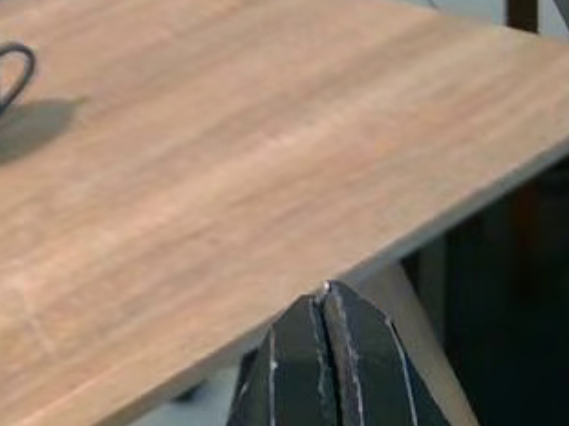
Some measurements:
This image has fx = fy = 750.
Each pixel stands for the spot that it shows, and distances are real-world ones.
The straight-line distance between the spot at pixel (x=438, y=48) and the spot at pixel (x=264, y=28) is 15.3 centimeters.
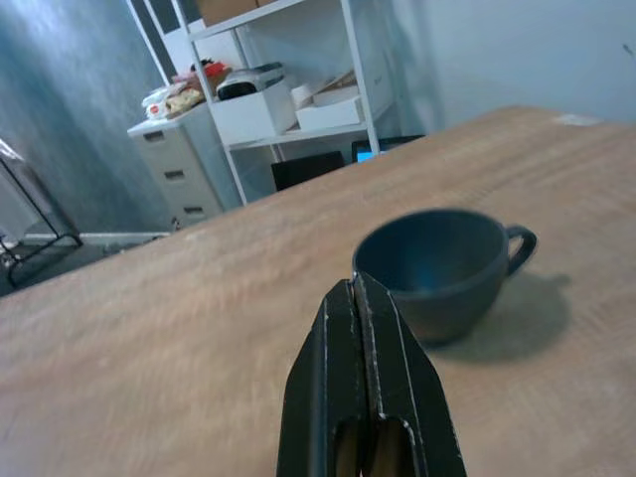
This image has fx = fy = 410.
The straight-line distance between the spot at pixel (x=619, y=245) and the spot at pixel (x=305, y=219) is 31.4 centimeters.
